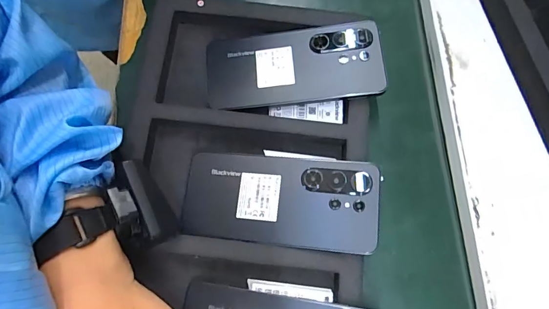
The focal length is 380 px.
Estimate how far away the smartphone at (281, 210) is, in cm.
32.6
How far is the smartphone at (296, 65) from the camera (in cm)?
36.5
